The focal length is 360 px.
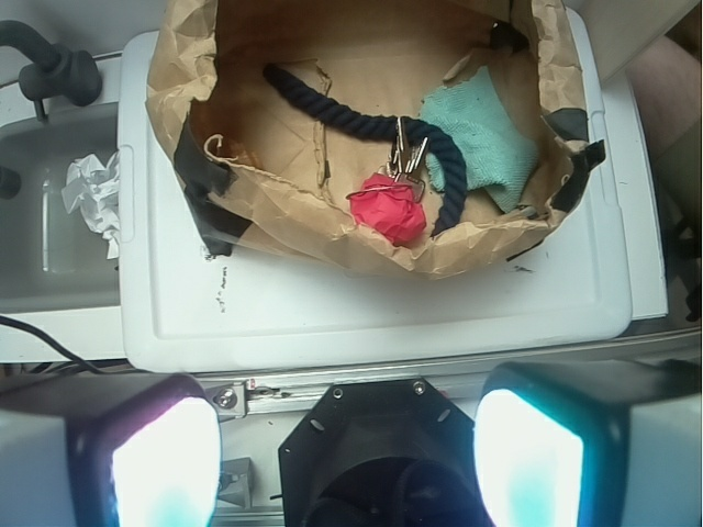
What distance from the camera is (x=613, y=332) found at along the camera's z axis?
0.901 ft

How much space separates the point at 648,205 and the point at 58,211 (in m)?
0.500

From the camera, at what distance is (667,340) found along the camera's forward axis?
0.273m

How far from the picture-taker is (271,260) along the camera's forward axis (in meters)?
0.286

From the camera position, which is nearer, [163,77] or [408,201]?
[163,77]

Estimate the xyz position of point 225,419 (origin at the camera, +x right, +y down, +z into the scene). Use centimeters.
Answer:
(-8.4, 11.7, 27.7)

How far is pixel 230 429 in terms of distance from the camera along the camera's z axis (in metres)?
0.277

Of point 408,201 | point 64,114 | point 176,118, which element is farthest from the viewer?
point 64,114

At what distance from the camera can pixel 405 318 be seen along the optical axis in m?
0.280

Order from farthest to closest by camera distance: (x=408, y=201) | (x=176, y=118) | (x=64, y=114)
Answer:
(x=64, y=114) > (x=408, y=201) > (x=176, y=118)

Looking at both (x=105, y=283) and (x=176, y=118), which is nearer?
(x=176, y=118)

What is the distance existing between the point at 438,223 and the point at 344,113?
111 mm

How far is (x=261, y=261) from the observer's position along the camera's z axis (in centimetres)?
28.6

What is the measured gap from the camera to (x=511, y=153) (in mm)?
255

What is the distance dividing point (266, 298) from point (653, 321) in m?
0.315

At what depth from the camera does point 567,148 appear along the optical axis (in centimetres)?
17.9

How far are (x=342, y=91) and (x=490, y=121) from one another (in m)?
0.122

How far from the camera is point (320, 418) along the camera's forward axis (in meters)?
0.264

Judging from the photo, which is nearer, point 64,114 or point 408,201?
point 408,201

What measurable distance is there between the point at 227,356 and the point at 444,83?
27.8 centimetres

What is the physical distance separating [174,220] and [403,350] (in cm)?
21.0

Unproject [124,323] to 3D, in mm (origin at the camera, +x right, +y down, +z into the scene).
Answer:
(-168, 44, 283)

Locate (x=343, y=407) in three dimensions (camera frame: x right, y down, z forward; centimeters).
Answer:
(0.7, 10.3, 26.7)
